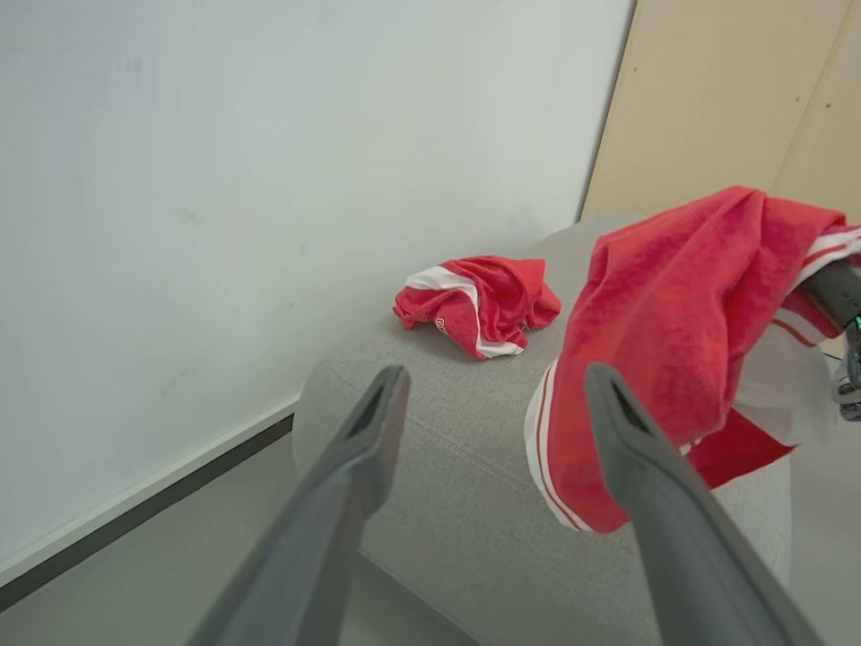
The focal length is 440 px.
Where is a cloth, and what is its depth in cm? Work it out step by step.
Location: (484, 297)
Edges: (401, 320), (555, 296)
Apparent size = √((555 − 401)² + (320 − 296)²) = 156 px
True size ≈ 19.4 cm
Depth = focal length × true size / apparent size = 440 × 19.4 / 156 = 54.7 cm
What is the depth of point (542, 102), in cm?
115.8
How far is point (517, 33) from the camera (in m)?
0.95
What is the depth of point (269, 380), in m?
0.76
